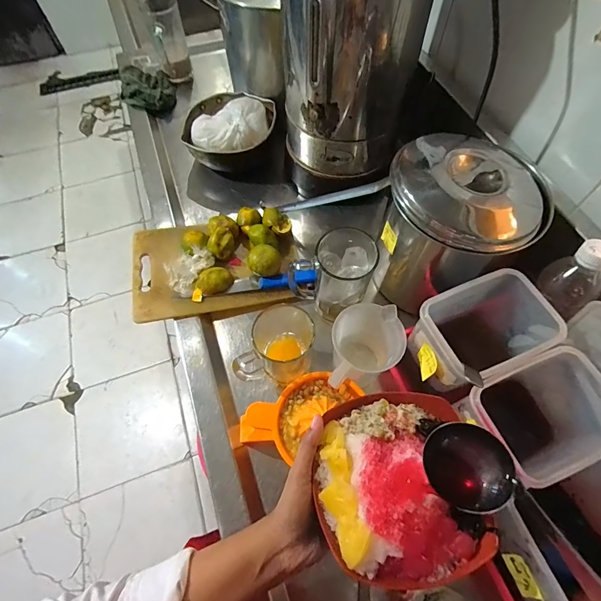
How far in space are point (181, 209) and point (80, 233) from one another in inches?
57.00

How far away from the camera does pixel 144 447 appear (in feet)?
4.275

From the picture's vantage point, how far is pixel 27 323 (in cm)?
149.2

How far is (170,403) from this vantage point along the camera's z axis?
1.358 m

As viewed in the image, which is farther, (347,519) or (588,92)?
(588,92)

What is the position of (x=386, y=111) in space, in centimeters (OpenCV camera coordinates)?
(14.6, -32.3, 58.3)

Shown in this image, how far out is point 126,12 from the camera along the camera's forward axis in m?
1.177

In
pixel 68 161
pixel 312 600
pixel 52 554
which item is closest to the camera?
pixel 312 600

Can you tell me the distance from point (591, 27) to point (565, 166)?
163 mm

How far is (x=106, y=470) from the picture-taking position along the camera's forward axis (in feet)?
4.162

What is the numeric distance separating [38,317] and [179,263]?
1322mm

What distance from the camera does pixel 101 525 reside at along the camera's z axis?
1.161 m

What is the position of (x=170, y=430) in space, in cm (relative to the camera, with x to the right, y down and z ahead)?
(-49.7, 50.1, 130.8)

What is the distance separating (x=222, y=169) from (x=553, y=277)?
2.058ft

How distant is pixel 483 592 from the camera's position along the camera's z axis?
45.0 centimetres

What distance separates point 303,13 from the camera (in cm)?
44.5

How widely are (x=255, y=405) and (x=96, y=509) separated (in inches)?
45.08

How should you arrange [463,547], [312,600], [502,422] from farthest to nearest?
[502,422] → [312,600] → [463,547]

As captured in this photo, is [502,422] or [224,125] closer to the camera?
[502,422]

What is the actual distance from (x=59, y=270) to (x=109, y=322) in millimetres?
450

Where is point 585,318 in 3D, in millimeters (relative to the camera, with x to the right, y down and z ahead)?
(335, 21, 401)

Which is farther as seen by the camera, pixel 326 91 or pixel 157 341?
pixel 157 341

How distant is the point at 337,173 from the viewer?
65.3cm
